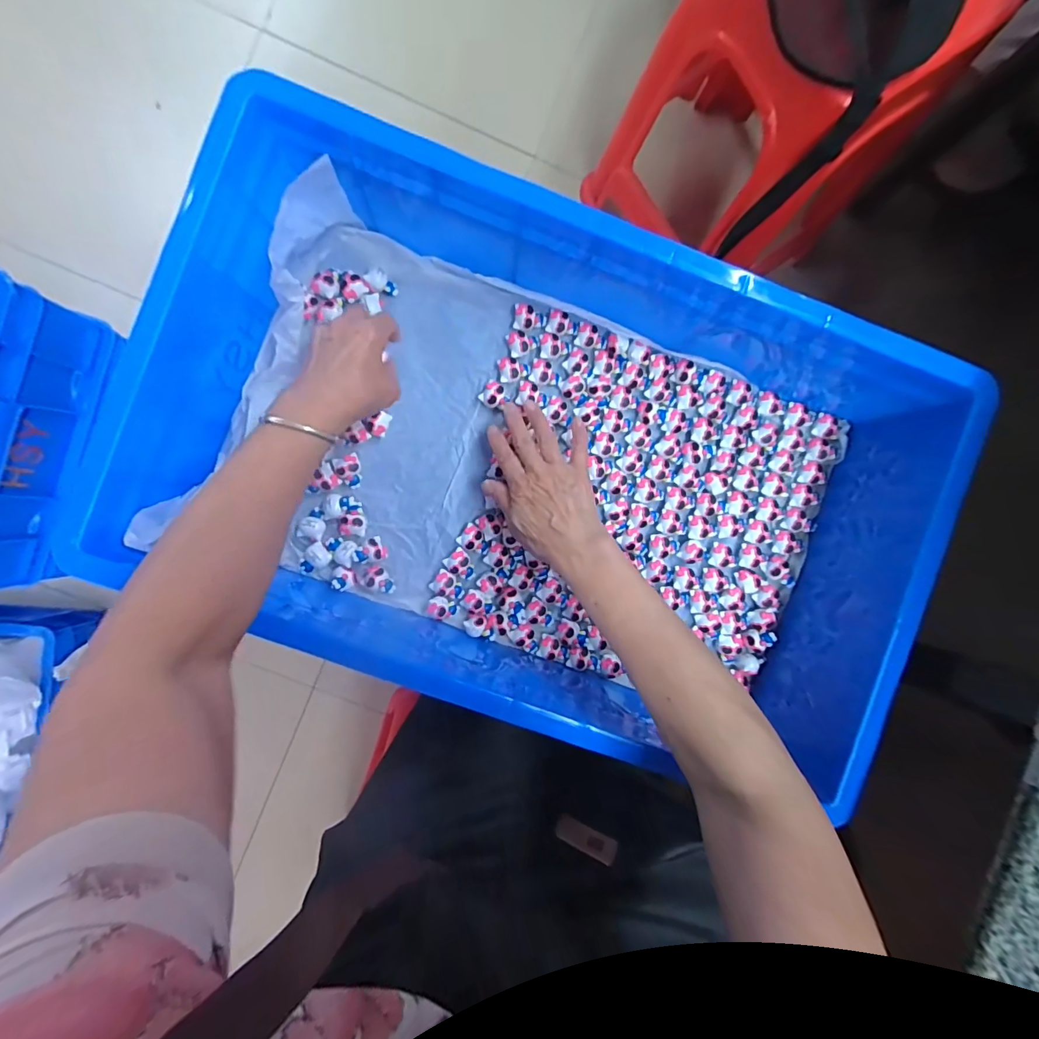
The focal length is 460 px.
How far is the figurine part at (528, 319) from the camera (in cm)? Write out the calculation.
Edge pixels: (513, 317), (545, 317)
True size ~ 3.3 cm
Size in the image = 545 - 513 = 32 px
Depth = focal length * true size / size in the image = 460 * 3.3 / 32 = 47.4 cm
